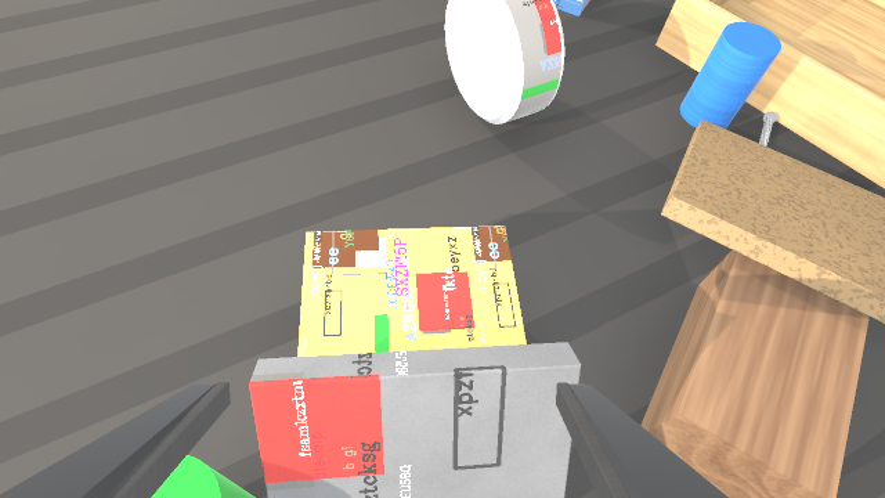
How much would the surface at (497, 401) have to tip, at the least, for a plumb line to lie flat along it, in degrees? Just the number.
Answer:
34
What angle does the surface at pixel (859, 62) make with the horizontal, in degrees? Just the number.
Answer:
0
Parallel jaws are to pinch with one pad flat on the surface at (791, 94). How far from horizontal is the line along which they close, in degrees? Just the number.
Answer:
0
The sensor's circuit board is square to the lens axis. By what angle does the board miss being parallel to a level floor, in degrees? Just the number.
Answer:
33
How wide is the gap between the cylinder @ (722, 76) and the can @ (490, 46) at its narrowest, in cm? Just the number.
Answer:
9.9
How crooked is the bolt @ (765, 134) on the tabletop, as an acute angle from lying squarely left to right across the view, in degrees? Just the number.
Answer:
62
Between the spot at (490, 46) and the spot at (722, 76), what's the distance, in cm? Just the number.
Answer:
14.5
